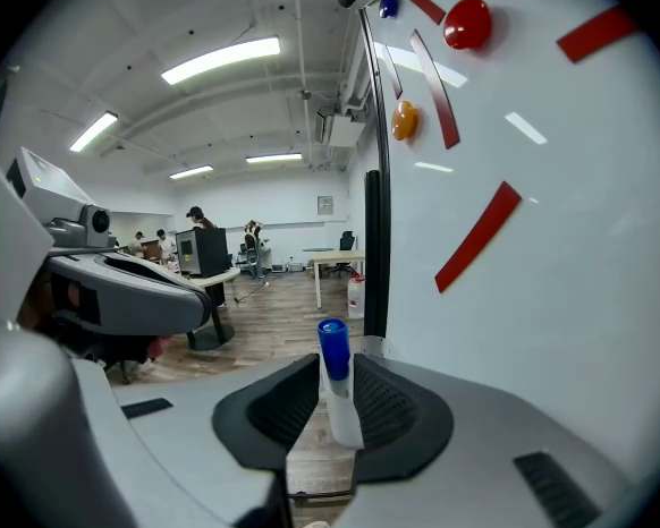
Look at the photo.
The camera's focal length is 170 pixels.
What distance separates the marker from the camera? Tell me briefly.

The marker is at a depth of 0.101 m.

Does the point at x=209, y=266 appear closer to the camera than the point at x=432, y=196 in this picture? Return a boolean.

False

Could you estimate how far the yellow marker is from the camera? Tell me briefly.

I don't see a yellow marker.

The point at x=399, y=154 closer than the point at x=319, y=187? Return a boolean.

True

